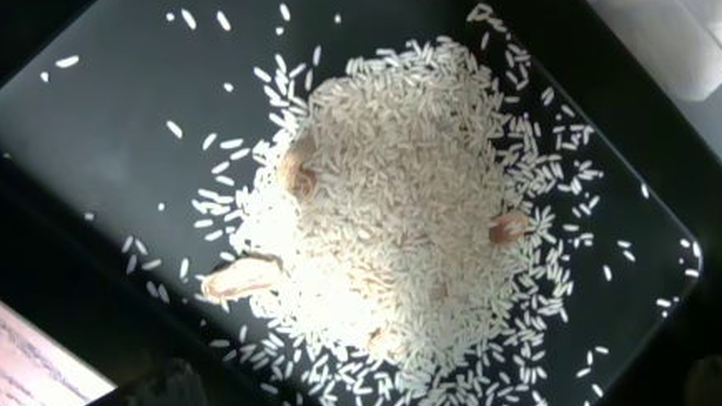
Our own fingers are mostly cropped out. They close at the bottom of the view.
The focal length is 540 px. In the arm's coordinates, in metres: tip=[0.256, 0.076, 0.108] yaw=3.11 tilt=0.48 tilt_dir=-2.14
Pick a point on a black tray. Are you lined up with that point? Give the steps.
Black tray: pixel (107, 113)
Going straight down, the gripper lands at: (361, 270)
Error right in the image: about -0.087 m
Error up in the image: about 0.056 m
Image right, in the arm's axes = (cos(yaw), sin(yaw)) = (cos(3.11), sin(3.11)) = (-1.000, 0.032)
Image up, in the arm's axes = (-sin(yaw), cos(yaw)) = (-0.032, -1.000)
Move = error right * image right + error up * image up = -0.087 * (-1.000, 0.032) + 0.056 * (-0.032, -1.000) = (0.085, -0.059) m
Target = tip + move = (0.256, 0.076) + (0.085, -0.059) = (0.341, 0.017) m
Distance to move = sqrt(0.085^2 + (-0.059)^2) = 0.103 m
Lined up (within 0.02 m)? 0.103 >= 0.02, so no
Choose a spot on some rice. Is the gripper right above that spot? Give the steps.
Rice: pixel (406, 212)
Going straight down, the gripper lands at: (361, 270)
Error right in the image: about 0.017 m
Error up in the image: about 0.023 m
Image right, in the arm's axes = (cos(yaw), sin(yaw)) = (cos(3.11), sin(3.11)) = (-1.000, 0.032)
Image up, in the arm's axes = (-sin(yaw), cos(yaw)) = (-0.032, -1.000)
Move = error right * image right + error up * image up = 0.017 * (-1.000, 0.032) + 0.023 * (-0.032, -1.000) = (-0.018, -0.022) m
Target = tip + move = (0.256, 0.076) + (-0.018, -0.022) = (0.238, 0.054) m
Distance to move = sqrt((-0.018)^2 + (-0.022)^2) = 0.028 m
Lined up (within 0.02 m)? 0.028 >= 0.02, so no
